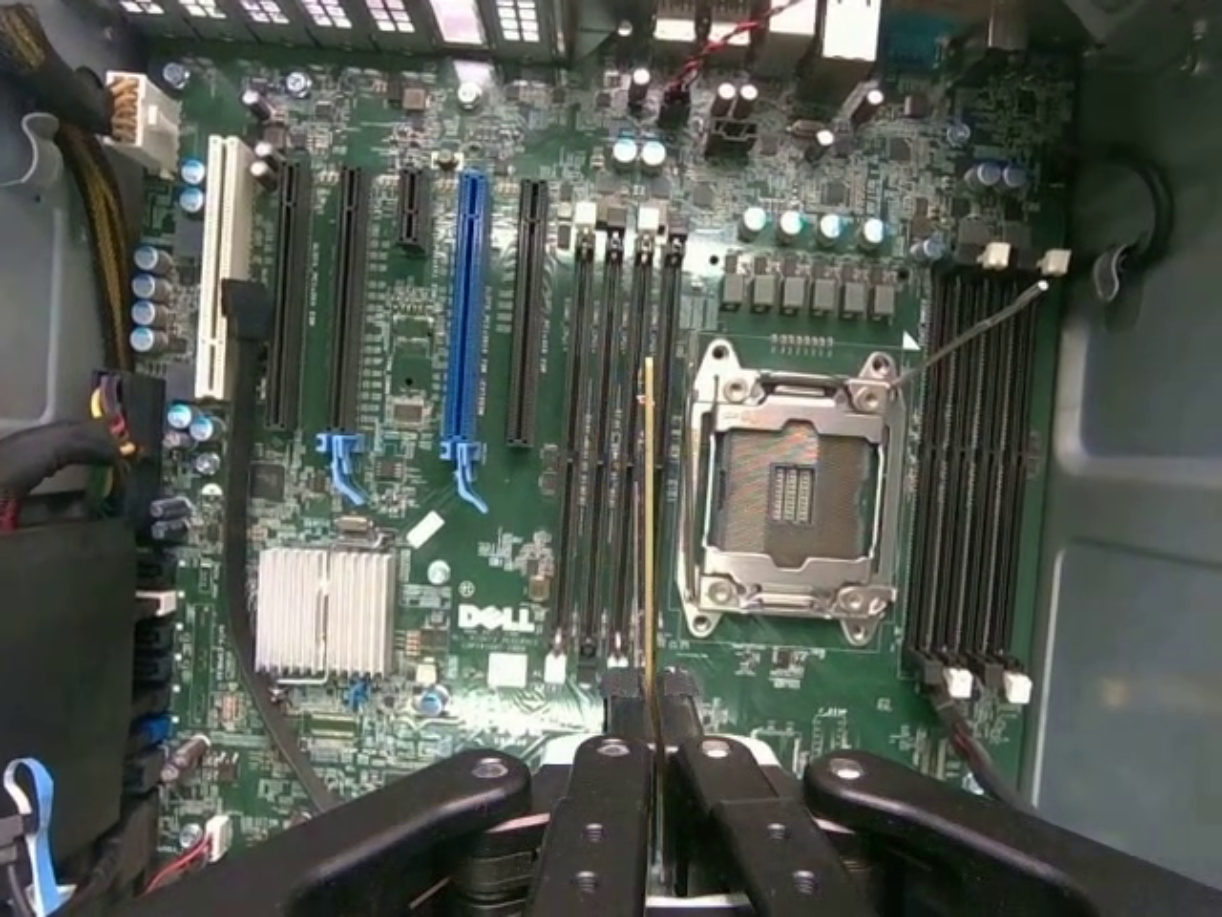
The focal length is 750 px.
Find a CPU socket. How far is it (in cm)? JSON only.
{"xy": [791, 488], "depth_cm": 26.2}
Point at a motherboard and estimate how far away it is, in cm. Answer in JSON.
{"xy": [478, 239], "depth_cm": 25.3}
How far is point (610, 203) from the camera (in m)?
0.258
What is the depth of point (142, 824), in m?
0.252
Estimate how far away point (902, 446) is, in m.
0.263
